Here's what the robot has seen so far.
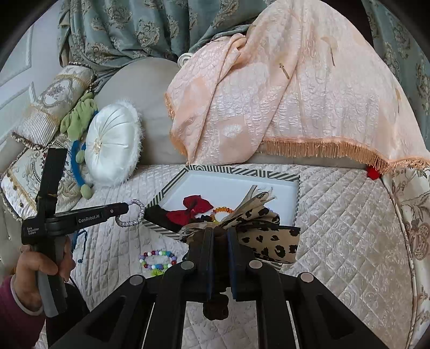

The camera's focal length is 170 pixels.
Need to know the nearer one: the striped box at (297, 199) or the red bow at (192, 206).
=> striped box
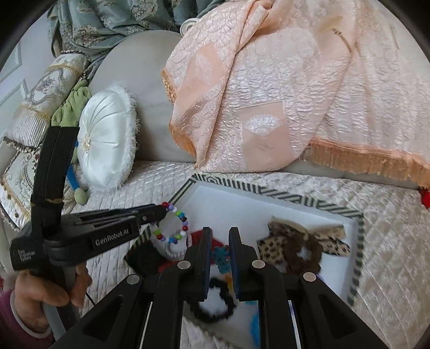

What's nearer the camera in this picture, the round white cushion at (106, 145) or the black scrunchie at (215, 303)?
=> black scrunchie
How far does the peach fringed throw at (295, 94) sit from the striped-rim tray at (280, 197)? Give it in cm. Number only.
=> 17
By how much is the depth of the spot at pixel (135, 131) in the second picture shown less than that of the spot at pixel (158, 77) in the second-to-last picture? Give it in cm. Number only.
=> 8
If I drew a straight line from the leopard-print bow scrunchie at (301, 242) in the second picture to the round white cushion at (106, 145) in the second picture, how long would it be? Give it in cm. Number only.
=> 52
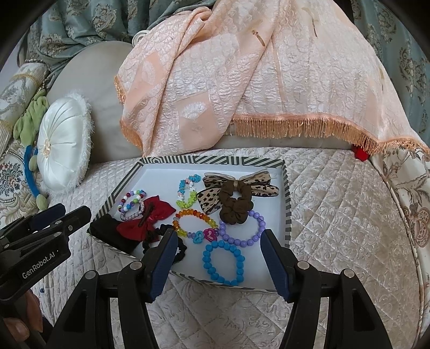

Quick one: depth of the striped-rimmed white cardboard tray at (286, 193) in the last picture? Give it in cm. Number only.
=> 24
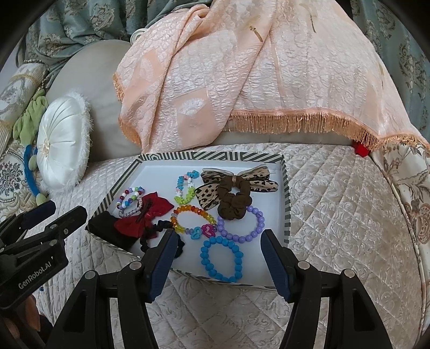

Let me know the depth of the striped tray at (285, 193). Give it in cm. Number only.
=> 24
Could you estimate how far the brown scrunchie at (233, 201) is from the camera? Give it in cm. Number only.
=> 23
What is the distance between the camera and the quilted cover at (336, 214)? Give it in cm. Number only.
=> 22
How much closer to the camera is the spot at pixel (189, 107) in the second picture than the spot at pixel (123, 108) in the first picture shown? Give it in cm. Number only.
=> 24
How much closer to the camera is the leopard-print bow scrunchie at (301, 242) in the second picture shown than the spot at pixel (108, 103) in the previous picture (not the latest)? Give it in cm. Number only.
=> 21
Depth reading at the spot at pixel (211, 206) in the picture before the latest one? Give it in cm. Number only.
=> 27
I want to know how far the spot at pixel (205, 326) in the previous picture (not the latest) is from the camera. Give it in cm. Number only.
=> 15
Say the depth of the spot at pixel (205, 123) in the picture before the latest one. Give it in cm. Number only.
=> 36
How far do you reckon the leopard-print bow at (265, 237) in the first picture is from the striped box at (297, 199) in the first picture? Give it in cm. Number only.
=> 22
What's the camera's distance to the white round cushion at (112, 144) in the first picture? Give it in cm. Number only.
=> 53
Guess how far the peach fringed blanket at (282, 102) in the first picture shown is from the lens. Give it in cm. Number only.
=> 36
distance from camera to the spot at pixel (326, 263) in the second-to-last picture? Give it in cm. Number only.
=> 17
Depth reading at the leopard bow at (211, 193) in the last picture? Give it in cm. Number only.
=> 29
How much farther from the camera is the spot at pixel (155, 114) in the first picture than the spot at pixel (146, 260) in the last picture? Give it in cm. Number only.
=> 50
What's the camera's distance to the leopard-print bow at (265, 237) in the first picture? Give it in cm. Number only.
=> 12
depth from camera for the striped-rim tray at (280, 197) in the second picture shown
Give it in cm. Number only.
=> 26
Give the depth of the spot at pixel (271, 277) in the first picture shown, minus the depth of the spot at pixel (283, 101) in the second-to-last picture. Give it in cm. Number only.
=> -23
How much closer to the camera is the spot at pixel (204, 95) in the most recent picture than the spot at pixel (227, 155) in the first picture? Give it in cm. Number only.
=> 18
